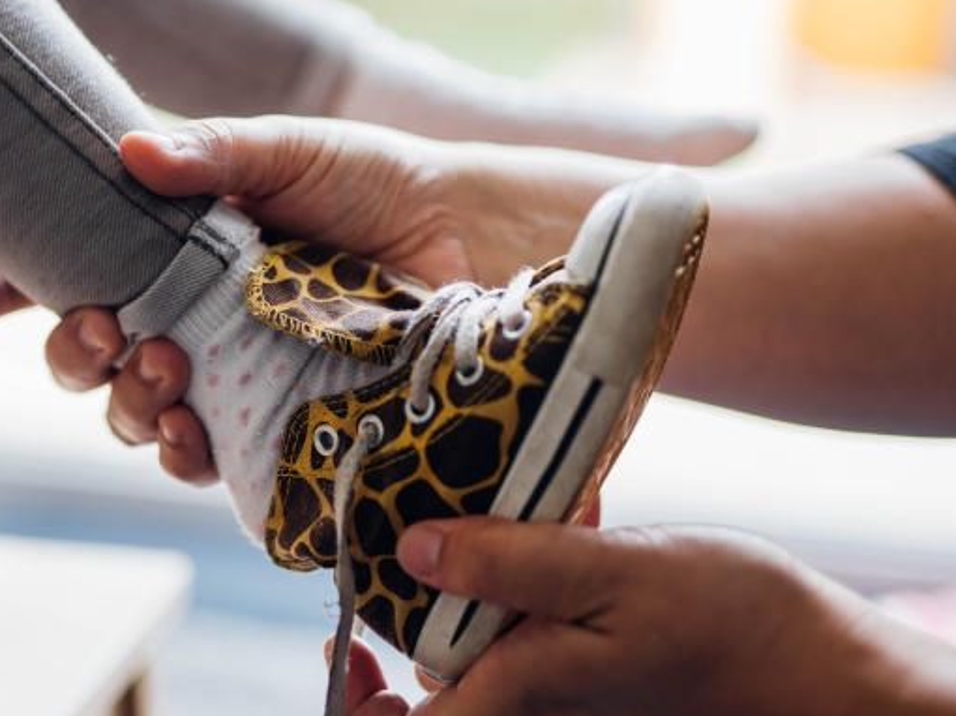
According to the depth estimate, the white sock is 23 inches from the camera.
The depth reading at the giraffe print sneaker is 21 inches.
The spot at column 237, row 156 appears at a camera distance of 23 inches.
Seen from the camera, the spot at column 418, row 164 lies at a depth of 25 inches.
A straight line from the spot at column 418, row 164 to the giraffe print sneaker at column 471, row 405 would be 5 inches long.
